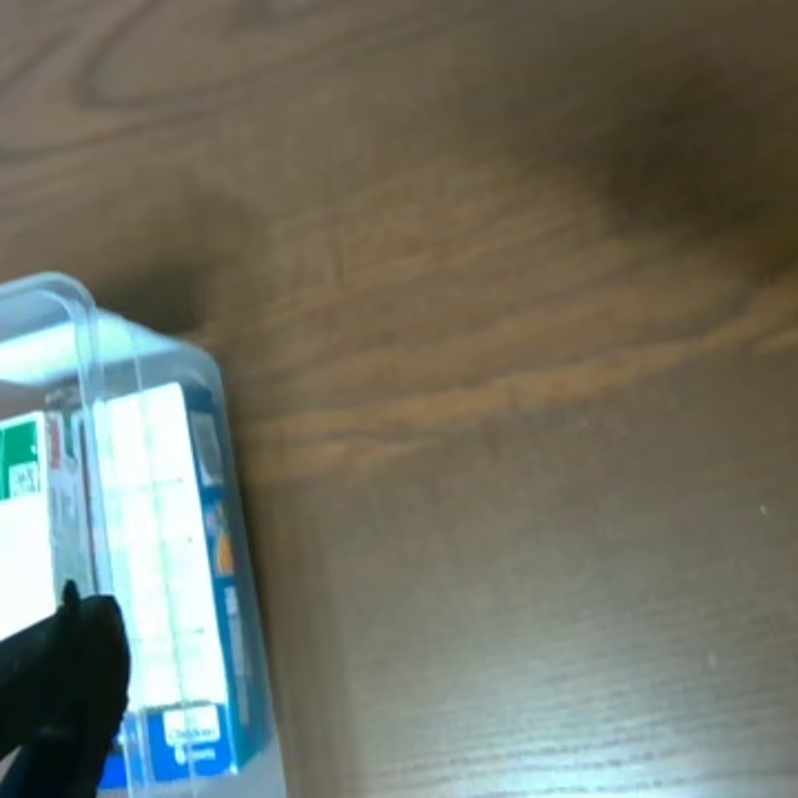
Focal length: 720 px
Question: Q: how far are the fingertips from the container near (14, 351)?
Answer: 11.0 in.

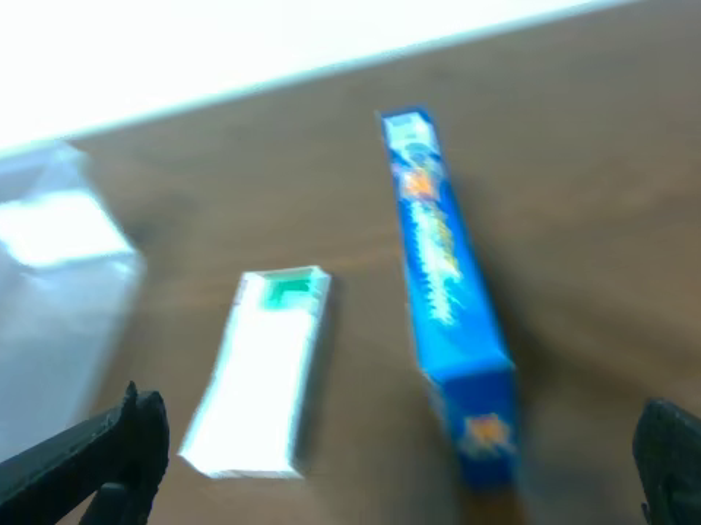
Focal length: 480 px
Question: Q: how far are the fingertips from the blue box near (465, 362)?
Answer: 2.2 in.

